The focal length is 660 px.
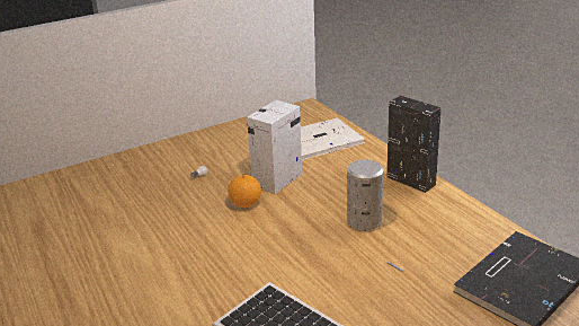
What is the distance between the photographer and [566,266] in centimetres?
112.1

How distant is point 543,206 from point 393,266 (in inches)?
59.98

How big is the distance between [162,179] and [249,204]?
242mm

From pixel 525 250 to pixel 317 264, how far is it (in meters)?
0.36

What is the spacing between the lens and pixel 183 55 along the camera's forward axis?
154.5 cm

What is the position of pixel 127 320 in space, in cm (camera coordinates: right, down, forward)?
(-26.0, 25.3, 106.2)

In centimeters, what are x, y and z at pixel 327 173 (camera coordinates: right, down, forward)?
(8.2, 2.2, 144.4)

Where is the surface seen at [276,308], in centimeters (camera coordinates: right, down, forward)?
(-2.1, 22.9, 105.3)

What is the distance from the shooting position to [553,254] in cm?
115.0

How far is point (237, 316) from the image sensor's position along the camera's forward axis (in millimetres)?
1040

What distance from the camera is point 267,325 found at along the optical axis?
3.350ft

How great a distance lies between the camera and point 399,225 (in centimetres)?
126.7

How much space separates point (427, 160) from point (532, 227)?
1222 millimetres

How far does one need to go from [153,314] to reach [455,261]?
52.3 centimetres

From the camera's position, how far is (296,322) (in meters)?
1.03

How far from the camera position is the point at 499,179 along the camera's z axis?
8.709 ft

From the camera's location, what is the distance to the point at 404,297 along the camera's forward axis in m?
1.09
